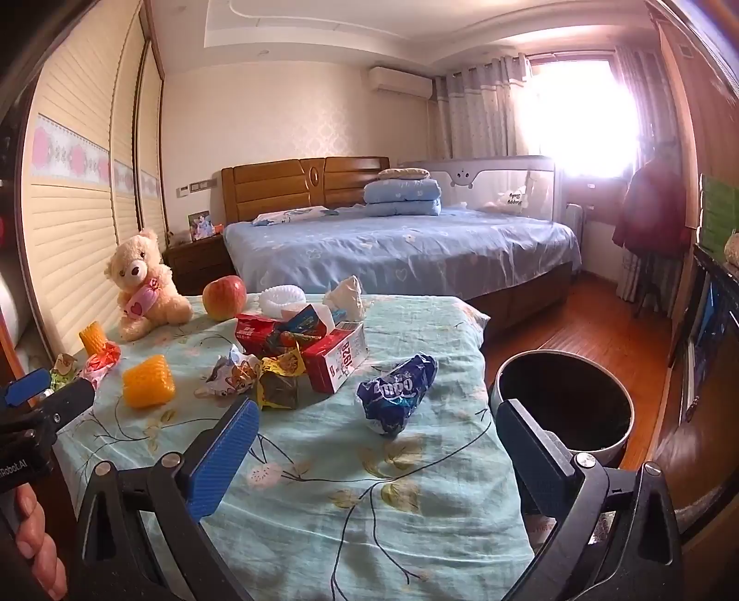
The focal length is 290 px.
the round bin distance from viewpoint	37 centimetres
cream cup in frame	False
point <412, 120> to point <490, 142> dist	104 centimetres
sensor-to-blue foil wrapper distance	23 centimetres
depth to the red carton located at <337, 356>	30 centimetres
